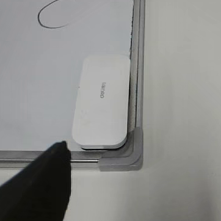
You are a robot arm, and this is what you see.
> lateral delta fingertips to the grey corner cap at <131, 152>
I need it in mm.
left: 15 millimetres
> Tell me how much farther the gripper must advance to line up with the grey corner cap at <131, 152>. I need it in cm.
17.4 centimetres
